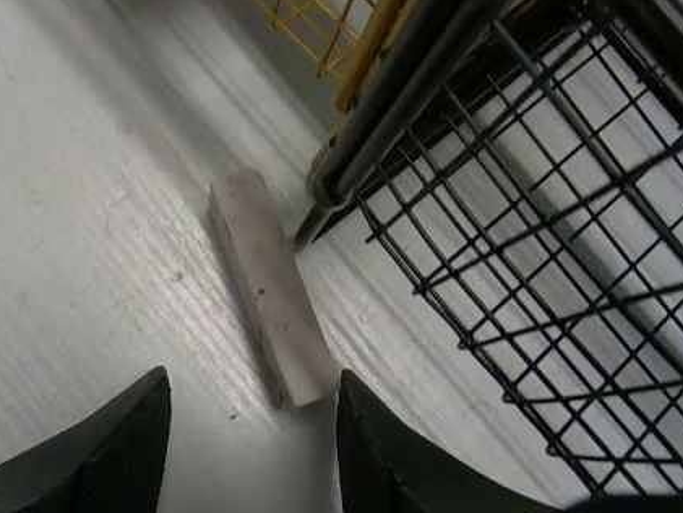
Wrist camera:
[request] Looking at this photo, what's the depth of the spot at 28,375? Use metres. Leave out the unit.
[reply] 0.140
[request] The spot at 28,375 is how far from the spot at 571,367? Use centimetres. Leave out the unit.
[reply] 13.6
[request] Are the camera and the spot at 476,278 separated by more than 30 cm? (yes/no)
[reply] no
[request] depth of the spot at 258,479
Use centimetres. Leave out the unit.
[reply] 14.6
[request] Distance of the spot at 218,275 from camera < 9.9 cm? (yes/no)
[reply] no
